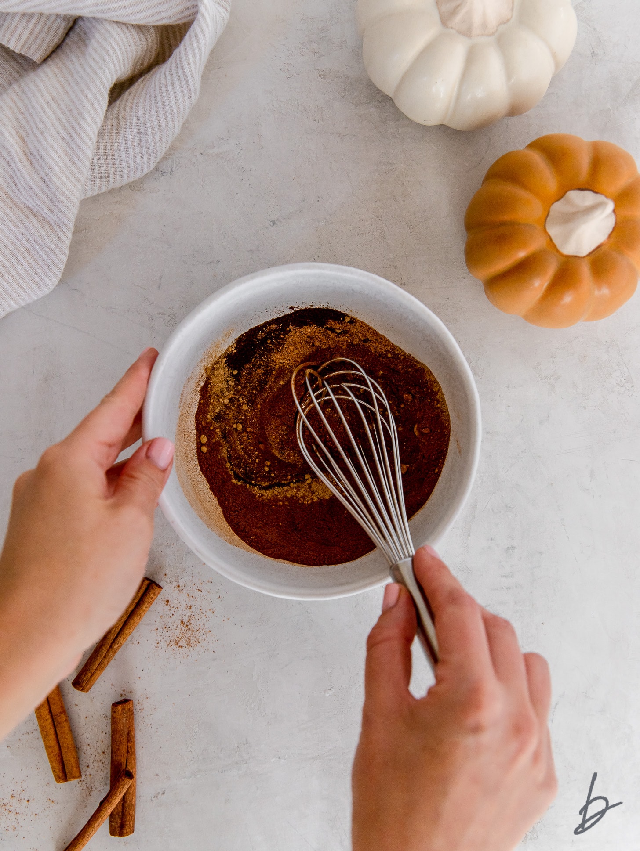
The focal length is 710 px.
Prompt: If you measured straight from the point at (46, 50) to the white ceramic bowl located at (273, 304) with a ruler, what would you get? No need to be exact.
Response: I'd say 17 centimetres.

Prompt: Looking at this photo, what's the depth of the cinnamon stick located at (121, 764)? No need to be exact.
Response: Somewhere near 37 centimetres.

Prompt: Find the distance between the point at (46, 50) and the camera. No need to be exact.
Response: The depth is 36 centimetres.

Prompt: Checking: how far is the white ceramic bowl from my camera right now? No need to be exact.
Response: Approximately 35 centimetres.

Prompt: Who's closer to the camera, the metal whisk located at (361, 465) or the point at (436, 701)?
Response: I'd say the point at (436, 701).

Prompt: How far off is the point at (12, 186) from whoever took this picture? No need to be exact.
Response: Somewhere near 36 centimetres.

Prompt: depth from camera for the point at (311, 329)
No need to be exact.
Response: It's 37 centimetres away.

